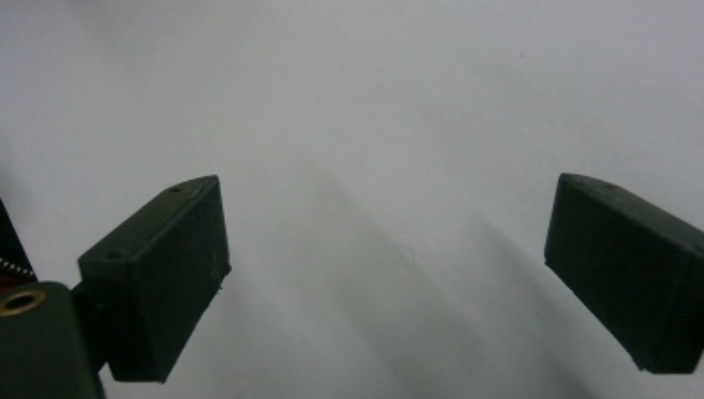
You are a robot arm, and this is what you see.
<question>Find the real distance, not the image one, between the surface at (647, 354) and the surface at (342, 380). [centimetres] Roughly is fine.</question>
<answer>Around 7 centimetres.</answer>
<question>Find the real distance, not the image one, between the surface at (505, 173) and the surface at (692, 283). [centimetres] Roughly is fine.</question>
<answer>Around 7 centimetres.</answer>
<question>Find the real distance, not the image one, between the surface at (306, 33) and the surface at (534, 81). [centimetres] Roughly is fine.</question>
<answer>Around 10 centimetres.</answer>
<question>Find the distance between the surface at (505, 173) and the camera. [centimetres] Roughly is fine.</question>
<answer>Approximately 13 centimetres.</answer>
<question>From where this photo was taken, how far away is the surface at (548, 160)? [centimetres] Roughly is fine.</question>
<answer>Roughly 13 centimetres.</answer>
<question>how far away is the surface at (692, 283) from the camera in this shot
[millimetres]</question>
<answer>It's 58 millimetres away.</answer>
